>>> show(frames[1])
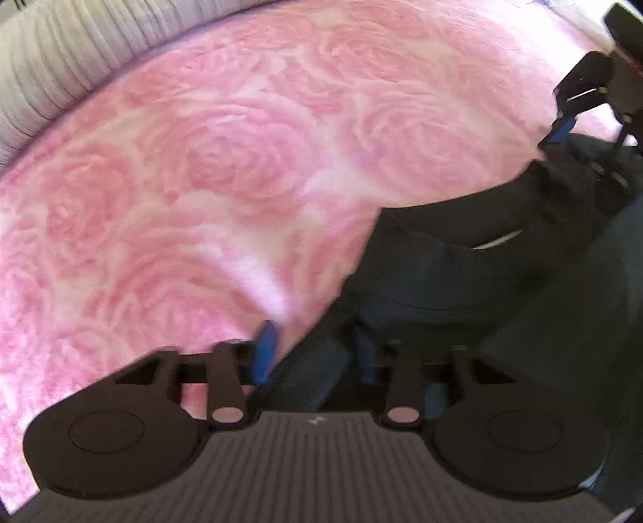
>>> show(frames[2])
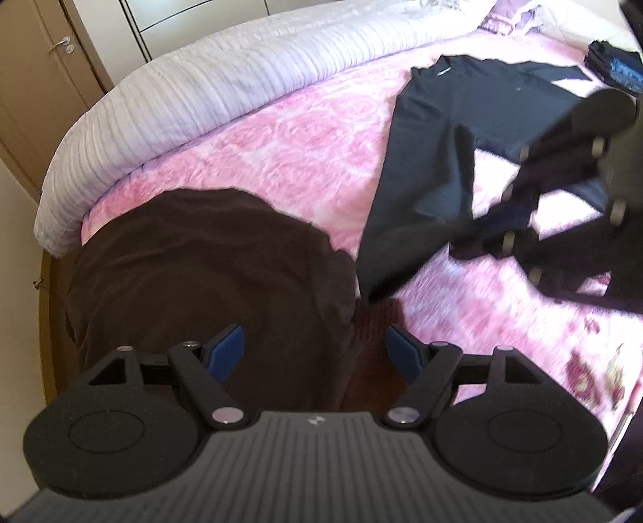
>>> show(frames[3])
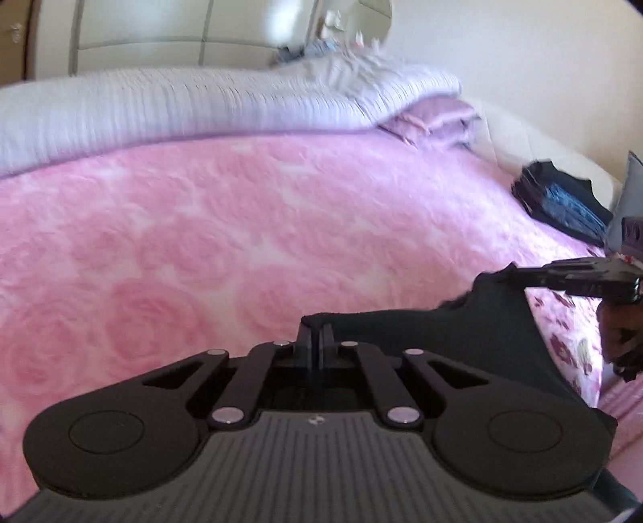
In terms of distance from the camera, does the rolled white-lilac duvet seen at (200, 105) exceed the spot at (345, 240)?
yes
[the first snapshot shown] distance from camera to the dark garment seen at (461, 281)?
6.5 inches
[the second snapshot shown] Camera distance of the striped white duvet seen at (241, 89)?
22.2 inches
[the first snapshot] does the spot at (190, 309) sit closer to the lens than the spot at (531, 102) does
yes
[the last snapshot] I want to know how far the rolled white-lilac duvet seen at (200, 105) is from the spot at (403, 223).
18.8 inches
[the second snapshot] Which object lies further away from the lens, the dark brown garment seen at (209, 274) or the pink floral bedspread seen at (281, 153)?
the pink floral bedspread
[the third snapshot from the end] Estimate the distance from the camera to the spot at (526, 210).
7.4 inches
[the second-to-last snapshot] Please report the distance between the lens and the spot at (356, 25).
24.7 inches
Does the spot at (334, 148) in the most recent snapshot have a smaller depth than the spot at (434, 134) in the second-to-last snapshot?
no
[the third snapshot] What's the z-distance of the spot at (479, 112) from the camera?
42.3 inches
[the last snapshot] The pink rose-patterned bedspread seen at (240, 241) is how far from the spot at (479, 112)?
49.9 inches
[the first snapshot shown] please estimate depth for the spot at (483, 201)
7.4 inches
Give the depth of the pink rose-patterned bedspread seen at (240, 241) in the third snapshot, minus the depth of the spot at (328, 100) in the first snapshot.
4.5 inches
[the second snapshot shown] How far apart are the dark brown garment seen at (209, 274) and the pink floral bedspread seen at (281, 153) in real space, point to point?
10.7 inches
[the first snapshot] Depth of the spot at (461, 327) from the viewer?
6.0 inches
